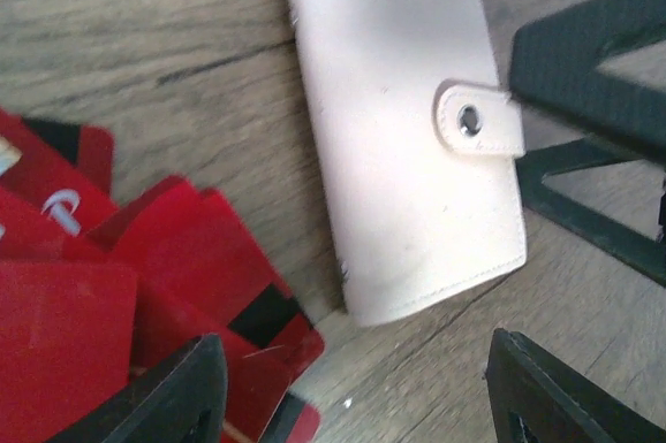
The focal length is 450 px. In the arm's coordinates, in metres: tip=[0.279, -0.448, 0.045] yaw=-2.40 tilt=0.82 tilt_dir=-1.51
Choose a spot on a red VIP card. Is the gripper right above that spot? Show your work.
Red VIP card: pixel (19, 160)
Where the gripper would land: (300, 344)
Offset right in the image: about -0.063 m
Offset up in the image: about 0.042 m
Image right, in the arm's axes = (cos(yaw), sin(yaw)) = (cos(-2.40), sin(-2.40)) = (-0.737, -0.675)
Image up, in the arm's axes = (-sin(yaw), cos(yaw)) = (0.675, -0.737)
Move = offset right * image right + offset up * image up = -0.063 * (-0.737, -0.675) + 0.042 * (0.675, -0.737) = (0.075, 0.012) m
Target = tip + move = (0.279, -0.448) + (0.075, 0.012) = (0.354, -0.436) m
Length of the move = sqrt(0.075^2 + 0.012^2) = 0.076 m
Lined up (within 0.02 m)? 0.076 >= 0.02, so no
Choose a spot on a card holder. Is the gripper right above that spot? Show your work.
Card holder: pixel (417, 129)
Where the gripper would land: (300, 344)
Offset right in the image: about 0.032 m
Offset up in the image: about 0.060 m
Image right, in the arm's axes = (cos(yaw), sin(yaw)) = (cos(-2.40), sin(-2.40)) = (-0.737, -0.675)
Image up, in the arm's axes = (-sin(yaw), cos(yaw)) = (0.675, -0.737)
Move = offset right * image right + offset up * image up = 0.032 * (-0.737, -0.675) + 0.060 * (0.675, -0.737) = (0.017, -0.066) m
Target = tip + move = (0.279, -0.448) + (0.017, -0.066) = (0.296, -0.514) m
Length of the move = sqrt(0.017^2 + (-0.066)^2) = 0.068 m
Lined up (within 0.02 m)? 0.068 >= 0.02, so no
